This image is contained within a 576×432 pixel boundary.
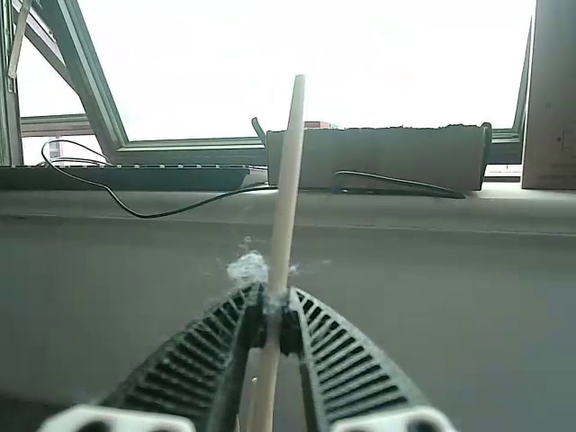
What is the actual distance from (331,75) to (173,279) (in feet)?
1.482

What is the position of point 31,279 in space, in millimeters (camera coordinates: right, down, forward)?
(-328, 77, 500)

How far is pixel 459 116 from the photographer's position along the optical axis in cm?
68.8

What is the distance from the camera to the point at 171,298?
17.66 inches

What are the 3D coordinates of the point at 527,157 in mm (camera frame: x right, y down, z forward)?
(211, -55, 376)

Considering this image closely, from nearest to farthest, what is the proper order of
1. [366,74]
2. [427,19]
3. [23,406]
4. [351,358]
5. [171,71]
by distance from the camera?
[351,358] < [23,406] < [427,19] < [366,74] < [171,71]

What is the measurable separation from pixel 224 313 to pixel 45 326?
19.99 inches

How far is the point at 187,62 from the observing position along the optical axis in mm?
760

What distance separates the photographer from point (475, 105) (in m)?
0.672

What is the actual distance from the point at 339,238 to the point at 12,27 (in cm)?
66.5

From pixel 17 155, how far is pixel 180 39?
34.3 centimetres

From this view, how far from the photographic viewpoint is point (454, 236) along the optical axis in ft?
1.132

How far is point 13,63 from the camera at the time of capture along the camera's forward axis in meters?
0.662

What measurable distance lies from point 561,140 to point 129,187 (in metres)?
0.405

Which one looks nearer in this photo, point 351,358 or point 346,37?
point 351,358

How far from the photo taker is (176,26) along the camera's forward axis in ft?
2.386

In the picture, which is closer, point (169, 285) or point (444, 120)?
point (169, 285)

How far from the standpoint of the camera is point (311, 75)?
2.340 ft

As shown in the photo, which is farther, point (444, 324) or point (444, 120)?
point (444, 120)

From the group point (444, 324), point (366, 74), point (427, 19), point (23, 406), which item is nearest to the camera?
point (444, 324)

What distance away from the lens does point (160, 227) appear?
0.435 meters

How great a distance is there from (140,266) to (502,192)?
0.369 meters

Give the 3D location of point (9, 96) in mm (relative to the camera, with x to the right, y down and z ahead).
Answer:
(-474, -196, 663)
